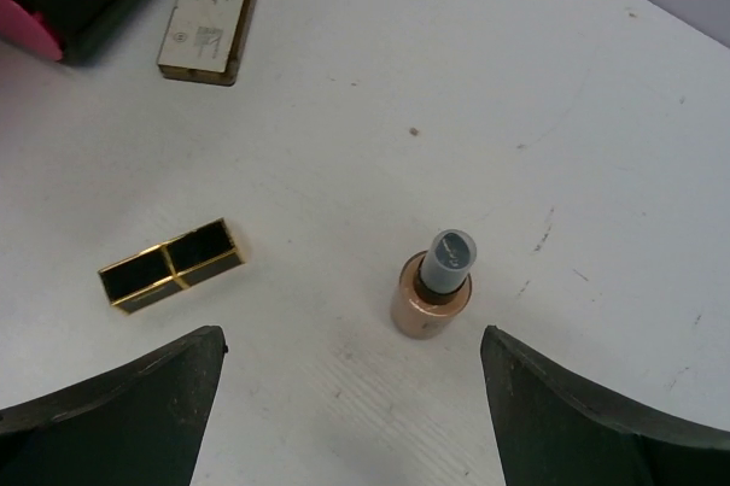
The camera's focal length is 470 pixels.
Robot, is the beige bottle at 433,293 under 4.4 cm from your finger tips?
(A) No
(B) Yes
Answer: (A)
